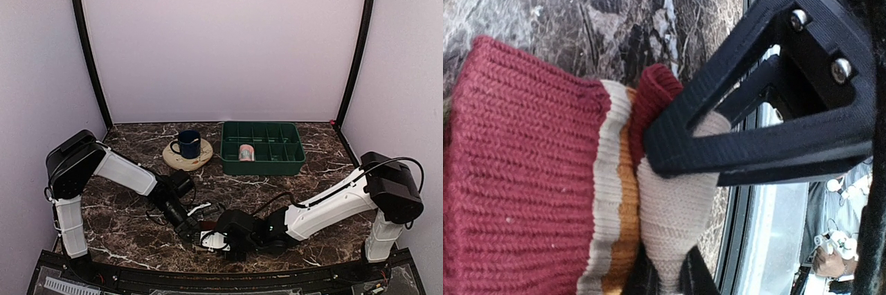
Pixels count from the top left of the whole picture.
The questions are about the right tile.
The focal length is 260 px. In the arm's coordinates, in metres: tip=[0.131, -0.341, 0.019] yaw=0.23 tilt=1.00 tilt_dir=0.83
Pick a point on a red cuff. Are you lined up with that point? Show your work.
Red cuff: pixel (519, 182)
Where the gripper would land, going straight down: (646, 243)
Gap right in the image ≈ -0.055 m
Gap up in the image ≈ 0.034 m
Image right, in the arm's axes = (cos(yaw), sin(yaw)) = (cos(0.23), sin(0.23)) = (0.974, 0.228)
Image up, in the arm's axes = (-sin(yaw), cos(yaw)) = (-0.228, 0.974)
Move = gap right × image right + gap up × image up = -0.055 × (0.974, 0.228) + 0.034 × (-0.228, 0.974) = (-0.061, 0.021) m
New position = tip + move = (0.131, -0.341) + (-0.061, 0.021) = (0.070, -0.320) m
Length of the move = √((-0.061)² + 0.021²) = 0.065 m
Lined up (within 0.02 m)? 0.065 ≥ 0.02, so no
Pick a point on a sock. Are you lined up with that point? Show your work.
Sock: pixel (668, 197)
Where the gripper would land, going straight down: (646, 243)
Gap right in the image ≈ -0.013 m, ignoring height (the point only appears right of the landing spot because of the viewpoint)
Gap up in the image ≈ 0.026 m
Image right, in the arm's axes = (cos(yaw), sin(yaw)) = (cos(0.23), sin(0.23)) = (0.974, 0.228)
Image up, in the arm's axes = (-sin(yaw), cos(yaw)) = (-0.228, 0.974)
Move = gap right × image right + gap up × image up = -0.013 × (0.974, 0.228) + 0.026 × (-0.228, 0.974) = (-0.019, 0.022) m
New position = tip + move = (0.131, -0.341) + (-0.019, 0.022) = (0.112, -0.319) m
Length of the move = √((-0.019)² + 0.022²) = 0.029 m
Lined up (within 0.02 m)? 0.029 ≥ 0.02, so no
